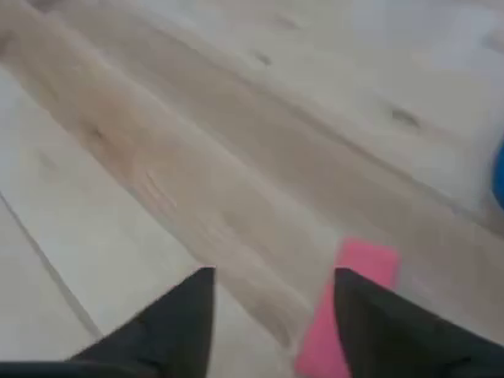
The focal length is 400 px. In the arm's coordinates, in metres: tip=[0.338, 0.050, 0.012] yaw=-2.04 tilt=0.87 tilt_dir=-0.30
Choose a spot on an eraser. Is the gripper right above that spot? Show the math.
Eraser: pixel (323, 346)
Spot straight below the gripper: (286, 310)
Error right in the picture ≈ 0.012 m
Error up in the picture ≈ -0.012 m
Picture right, in the arm's axes = (cos(yaw), sin(yaw)) = (cos(-2.04), sin(-2.04)) = (-0.452, -0.892)
Picture up, in the arm's axes = (-sin(yaw), cos(yaw)) = (0.892, -0.452)
Move = error right × picture right + error up × picture up = 0.012 × (-0.452, -0.892) + (-0.012) × (0.892, -0.452) = (-0.016, -0.005) m
Target = tip + move = (0.338, 0.050) + (-0.016, -0.005) = (0.322, 0.045) m
Length of the move = √((-0.016)² + (-0.005)²) = 0.017 m
Lined up (within 0.02 m)? 0.017 < 0.02, so yes
